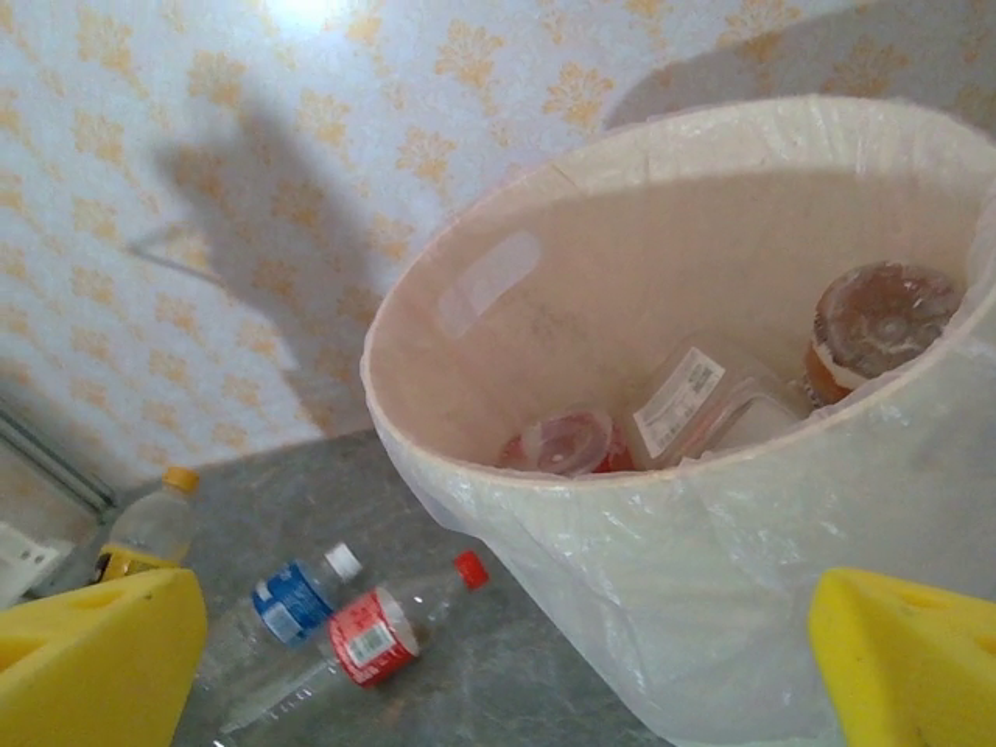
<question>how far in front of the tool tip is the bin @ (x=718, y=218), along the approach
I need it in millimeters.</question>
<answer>288 millimeters from the fingertips.</answer>
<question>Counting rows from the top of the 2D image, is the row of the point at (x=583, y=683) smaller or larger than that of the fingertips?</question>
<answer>The row number is larger for the point at (x=583, y=683).</answer>
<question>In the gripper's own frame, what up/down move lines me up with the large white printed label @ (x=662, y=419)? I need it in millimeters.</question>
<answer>You'd move 107 millimeters down.</answer>
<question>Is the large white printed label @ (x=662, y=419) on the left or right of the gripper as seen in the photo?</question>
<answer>Should be right.</answer>
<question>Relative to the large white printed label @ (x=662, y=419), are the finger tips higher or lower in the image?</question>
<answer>In the image, the finger tips appear lower than the large white printed label @ (x=662, y=419).</answer>
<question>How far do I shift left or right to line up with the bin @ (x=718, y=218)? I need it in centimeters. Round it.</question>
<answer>It's 12 centimeters right.</answer>
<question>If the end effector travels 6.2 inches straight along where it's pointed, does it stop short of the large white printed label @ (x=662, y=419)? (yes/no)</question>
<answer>yes</answer>
